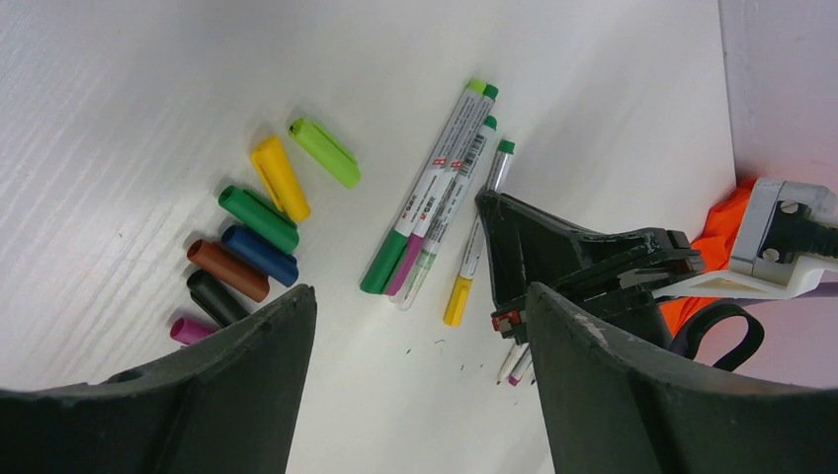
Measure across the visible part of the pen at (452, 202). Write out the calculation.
Actual span ≈ 13.3 cm
Endpoints: (399, 305), (495, 119)
Span in pixels = √((495 - 399)² + (305 - 119)²) = 209 px
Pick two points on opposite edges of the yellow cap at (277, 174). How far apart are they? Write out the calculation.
Actual span ≈ 4.0 cm
Endpoints: (262, 143), (300, 220)
Span in pixels = √((300 - 262)² + (220 - 143)²) = 86 px
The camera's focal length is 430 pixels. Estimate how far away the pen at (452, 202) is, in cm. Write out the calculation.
Depth = focal length × actual span / span in pixels = 430 × 13.3 / 209 = 27.4 cm
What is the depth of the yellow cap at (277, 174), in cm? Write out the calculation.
Depth = focal length × actual span / span in pixels = 430 × 4.0 / 86 = 20.0 cm
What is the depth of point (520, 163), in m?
0.305
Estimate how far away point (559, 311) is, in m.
0.114
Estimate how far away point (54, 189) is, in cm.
15.3
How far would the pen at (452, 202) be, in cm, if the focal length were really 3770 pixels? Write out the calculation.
Depth = focal length × actual span / span in pixels = 3770 × 13.3 / 209 = 239.9 cm
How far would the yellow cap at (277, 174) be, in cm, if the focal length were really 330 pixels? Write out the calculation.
Depth = focal length × actual span / span in pixels = 330 × 4.0 / 86 = 15.3 cm
